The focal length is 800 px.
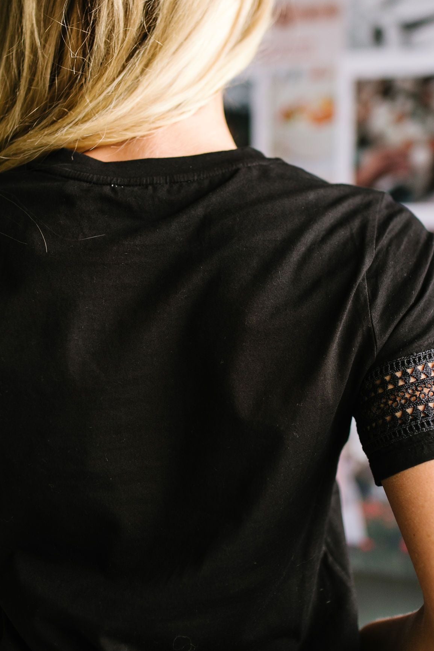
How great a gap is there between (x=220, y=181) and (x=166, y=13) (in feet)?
0.49

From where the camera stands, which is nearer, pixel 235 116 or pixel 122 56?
pixel 122 56

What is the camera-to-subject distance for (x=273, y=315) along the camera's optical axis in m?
0.61

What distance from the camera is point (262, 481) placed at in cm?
64

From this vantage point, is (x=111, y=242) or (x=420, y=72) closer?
(x=111, y=242)

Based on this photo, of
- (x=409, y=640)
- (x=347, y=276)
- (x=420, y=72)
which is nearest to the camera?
(x=347, y=276)

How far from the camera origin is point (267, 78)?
1551 millimetres

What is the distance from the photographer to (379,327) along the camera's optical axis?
607 millimetres

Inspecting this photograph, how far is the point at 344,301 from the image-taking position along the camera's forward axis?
60cm

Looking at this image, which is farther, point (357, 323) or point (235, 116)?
point (235, 116)

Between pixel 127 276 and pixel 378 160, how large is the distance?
98cm

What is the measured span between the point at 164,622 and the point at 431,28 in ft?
3.79

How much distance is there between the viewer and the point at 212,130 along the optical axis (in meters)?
0.69

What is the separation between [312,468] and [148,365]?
0.15 metres

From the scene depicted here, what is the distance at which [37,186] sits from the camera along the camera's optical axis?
648mm

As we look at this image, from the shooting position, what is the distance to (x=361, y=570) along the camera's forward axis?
5.13ft

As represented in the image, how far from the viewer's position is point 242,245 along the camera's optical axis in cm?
61

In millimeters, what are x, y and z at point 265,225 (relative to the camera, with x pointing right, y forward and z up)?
(37, 611, 77)

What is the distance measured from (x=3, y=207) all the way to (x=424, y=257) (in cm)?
34

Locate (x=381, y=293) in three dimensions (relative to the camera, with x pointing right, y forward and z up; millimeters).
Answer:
(124, 603, 24)

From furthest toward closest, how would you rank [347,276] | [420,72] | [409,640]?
[420,72], [409,640], [347,276]

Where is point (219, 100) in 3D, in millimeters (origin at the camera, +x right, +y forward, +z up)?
(2, 705, 201)

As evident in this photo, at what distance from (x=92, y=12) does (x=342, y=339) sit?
344 millimetres
